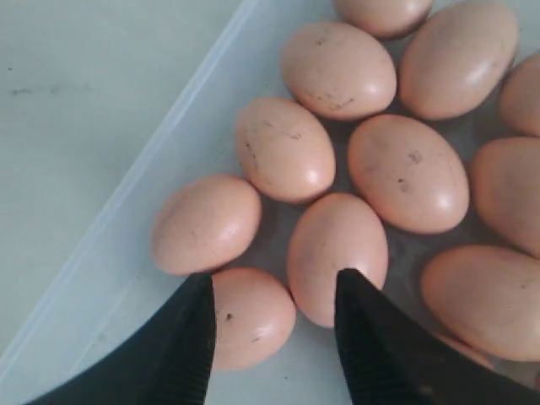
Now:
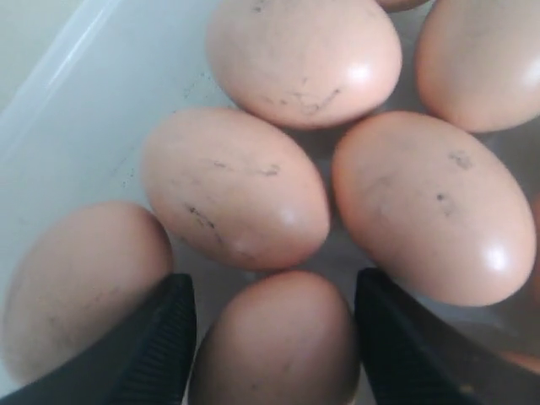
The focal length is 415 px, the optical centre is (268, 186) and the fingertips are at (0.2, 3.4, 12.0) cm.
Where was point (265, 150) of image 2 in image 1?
[297, 124]
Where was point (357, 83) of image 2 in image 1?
[365, 96]
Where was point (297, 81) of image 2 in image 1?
[330, 89]
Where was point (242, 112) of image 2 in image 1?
[295, 102]
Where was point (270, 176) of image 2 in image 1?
[293, 139]
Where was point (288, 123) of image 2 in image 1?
[320, 113]
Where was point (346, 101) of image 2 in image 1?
[357, 106]
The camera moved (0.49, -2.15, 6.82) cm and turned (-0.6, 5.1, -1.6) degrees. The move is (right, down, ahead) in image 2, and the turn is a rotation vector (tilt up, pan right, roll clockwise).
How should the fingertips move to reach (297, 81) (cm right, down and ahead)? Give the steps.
Match in image 1: (330, 89)
Lens distortion: small
With the camera's turn undone = (330, 89) rotated by (0.6, -5.1, 1.6) degrees = (295, 87)
Shift in y = 87 − 81 = 6 px, too small to triangulate
Estimated depth ≈ 10.5 cm
Right of the camera = (x − centre x) × depth ÷ focal length = (297 − 268) × 10.5 ÷ 415 = 0.7 cm
Down from the camera = (y − centre y) × depth ÷ focal length = (81 − 186) × 10.5 ÷ 415 = -2.7 cm
From the fingertips = (right, down, depth) − fingertips = (0.7, -2.7, 10.5) − (0.2, 3.4, 12.0) = (0.5, -6.1, -1.5) cm
Between the fingers? no
